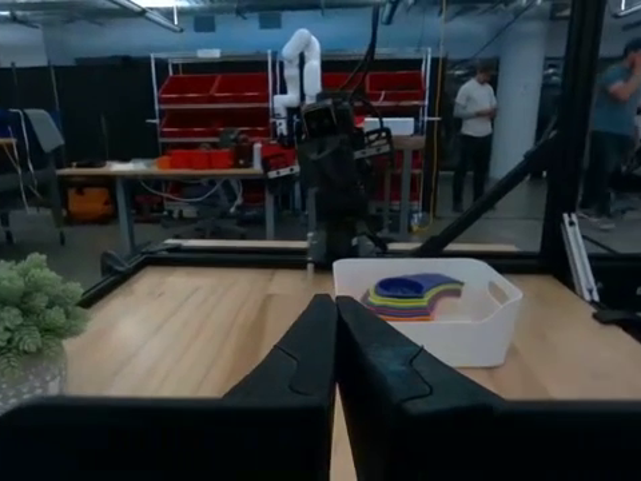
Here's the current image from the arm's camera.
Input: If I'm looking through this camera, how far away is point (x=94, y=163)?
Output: Point (x=94, y=163) sits about 3445 mm away.
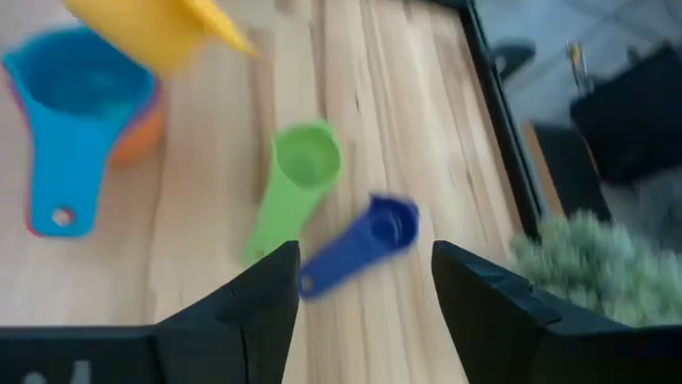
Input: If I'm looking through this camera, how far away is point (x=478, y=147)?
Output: Point (x=478, y=147) sits about 437 mm away.
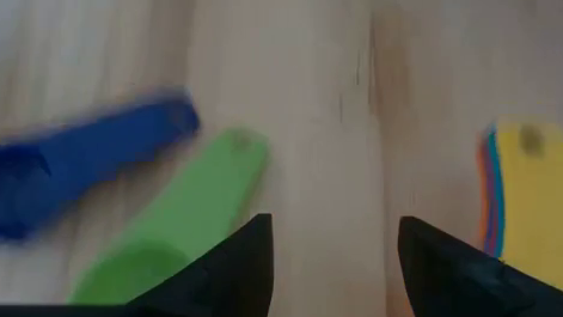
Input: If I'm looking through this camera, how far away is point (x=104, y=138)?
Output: Point (x=104, y=138) sits about 201 mm away.
